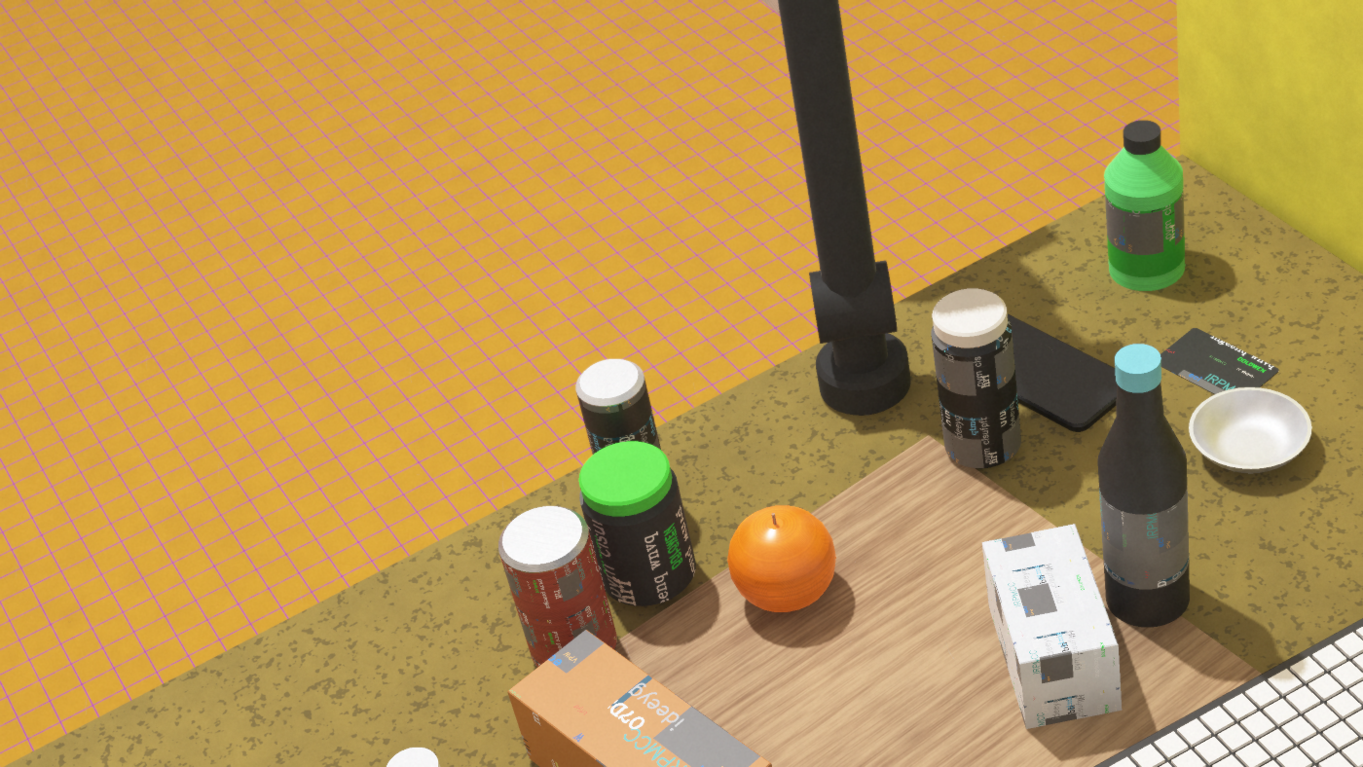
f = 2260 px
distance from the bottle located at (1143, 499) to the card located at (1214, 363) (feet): 1.0
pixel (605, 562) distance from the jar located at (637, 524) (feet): 0.2
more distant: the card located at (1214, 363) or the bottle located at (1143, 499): card
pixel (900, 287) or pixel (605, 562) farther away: pixel (900, 287)
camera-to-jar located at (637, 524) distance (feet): 5.4
